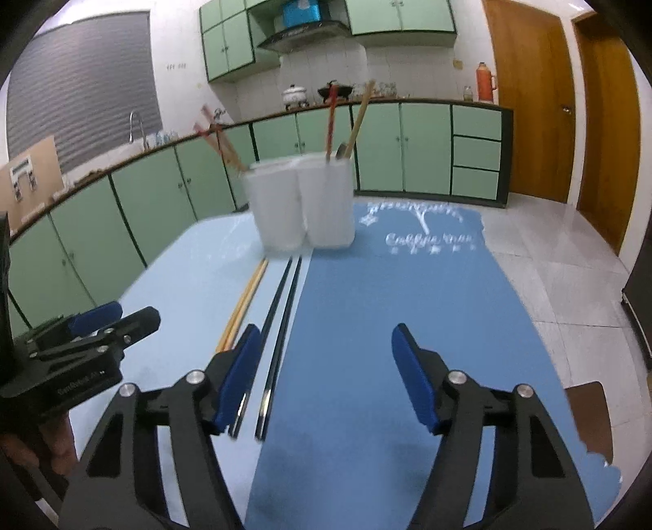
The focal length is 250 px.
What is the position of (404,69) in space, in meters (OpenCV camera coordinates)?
(0.684, -1.746, 1.614)

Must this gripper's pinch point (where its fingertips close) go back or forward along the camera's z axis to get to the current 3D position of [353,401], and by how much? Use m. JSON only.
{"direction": "forward", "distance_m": 0.037}

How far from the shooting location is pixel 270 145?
199.7cm

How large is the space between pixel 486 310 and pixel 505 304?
29 mm

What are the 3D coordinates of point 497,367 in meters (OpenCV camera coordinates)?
(0.144, 0.085, 0.162)

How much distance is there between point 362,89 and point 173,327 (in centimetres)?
198.7

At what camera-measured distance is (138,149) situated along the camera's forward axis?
55.65 inches

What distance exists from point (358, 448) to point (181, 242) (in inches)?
19.08

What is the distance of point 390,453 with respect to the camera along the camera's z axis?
128mm

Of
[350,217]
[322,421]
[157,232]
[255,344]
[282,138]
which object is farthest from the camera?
[282,138]

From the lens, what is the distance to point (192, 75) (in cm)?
166.1

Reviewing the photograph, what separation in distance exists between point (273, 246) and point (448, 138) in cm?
166.3

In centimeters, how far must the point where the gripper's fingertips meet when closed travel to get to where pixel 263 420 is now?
9.3

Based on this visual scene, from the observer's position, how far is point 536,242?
113.7cm

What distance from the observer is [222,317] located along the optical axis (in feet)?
0.854

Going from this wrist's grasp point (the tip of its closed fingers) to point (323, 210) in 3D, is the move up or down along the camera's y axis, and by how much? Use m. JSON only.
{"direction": "up", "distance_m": 0.110}

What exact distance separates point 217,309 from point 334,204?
19.5 cm

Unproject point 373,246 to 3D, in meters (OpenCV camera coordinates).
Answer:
(0.064, -0.028, 0.341)

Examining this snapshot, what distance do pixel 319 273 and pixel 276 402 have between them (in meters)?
0.169

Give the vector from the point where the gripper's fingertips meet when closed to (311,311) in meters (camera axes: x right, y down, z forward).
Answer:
(-0.017, 0.009, 0.125)

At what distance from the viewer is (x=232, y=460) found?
12.9cm

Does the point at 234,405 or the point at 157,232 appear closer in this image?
the point at 234,405

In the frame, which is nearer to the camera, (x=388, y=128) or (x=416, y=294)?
(x=416, y=294)

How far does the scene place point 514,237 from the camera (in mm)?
1212

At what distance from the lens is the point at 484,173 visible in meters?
1.463

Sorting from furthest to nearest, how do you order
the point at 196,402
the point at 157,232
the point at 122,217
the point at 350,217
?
the point at 157,232 → the point at 122,217 → the point at 350,217 → the point at 196,402

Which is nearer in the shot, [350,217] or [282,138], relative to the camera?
[350,217]
